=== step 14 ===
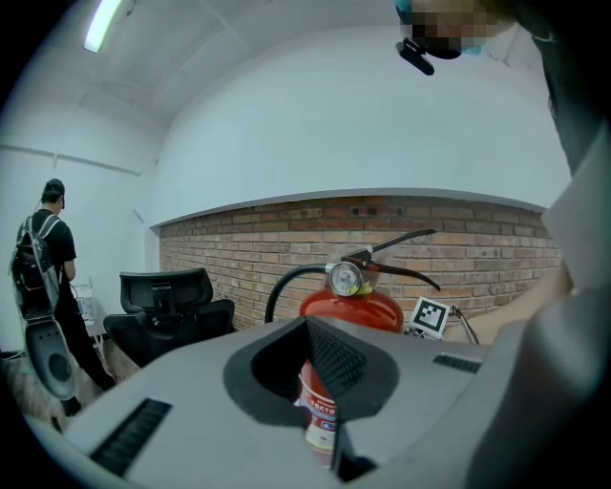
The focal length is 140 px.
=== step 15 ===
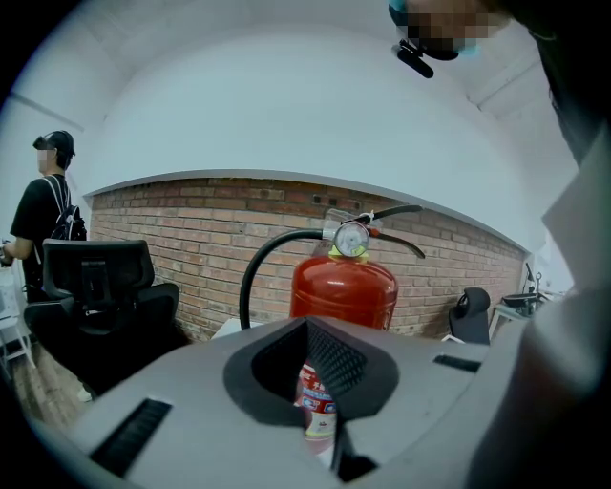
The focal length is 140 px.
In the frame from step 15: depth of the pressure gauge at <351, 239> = 14.9 centimetres.
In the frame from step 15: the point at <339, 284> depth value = 12.8 centimetres.
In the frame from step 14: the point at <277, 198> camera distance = 64.2 centimetres.
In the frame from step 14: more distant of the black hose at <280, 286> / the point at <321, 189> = The point at <321, 189>.
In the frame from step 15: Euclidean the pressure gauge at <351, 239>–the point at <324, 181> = 48.6 centimetres.
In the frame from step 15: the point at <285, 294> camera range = 66.0 centimetres.
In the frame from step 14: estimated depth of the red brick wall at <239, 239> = 86.8 centimetres.
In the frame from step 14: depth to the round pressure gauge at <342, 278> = 14.8 centimetres.
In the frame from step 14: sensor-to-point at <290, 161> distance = 57.4 centimetres.
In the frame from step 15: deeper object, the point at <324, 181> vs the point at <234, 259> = The point at <234, 259>.
